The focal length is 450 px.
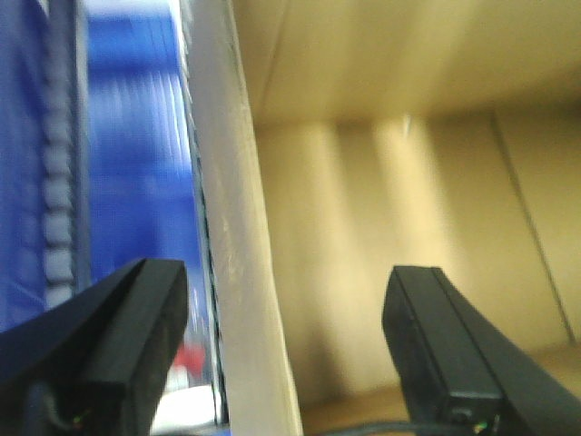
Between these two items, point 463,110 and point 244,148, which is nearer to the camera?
point 244,148

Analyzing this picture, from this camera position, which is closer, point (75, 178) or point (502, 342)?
point (502, 342)

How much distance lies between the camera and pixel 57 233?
42.5 cm

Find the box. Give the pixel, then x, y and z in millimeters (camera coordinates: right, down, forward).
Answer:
(241, 272), at (-13, 27, 162)

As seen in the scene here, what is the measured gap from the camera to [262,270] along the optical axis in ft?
0.501

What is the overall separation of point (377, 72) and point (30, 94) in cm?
32.8

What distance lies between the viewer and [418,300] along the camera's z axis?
4.03 inches

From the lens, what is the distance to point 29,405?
0.063m

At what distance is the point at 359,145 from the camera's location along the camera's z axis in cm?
42.9

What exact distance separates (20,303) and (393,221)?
31.1 cm

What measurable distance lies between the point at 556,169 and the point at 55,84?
517 millimetres

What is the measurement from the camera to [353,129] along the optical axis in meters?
0.434

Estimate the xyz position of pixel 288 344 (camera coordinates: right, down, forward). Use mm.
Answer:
(8, 115, 355)

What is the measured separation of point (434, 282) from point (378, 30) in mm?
251

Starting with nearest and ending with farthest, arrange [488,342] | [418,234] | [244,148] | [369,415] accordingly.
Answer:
[488,342]
[244,148]
[369,415]
[418,234]

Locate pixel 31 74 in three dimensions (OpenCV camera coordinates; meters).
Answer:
(-0.244, -0.123, 0.450)

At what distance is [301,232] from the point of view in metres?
0.386

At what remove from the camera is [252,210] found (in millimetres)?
162
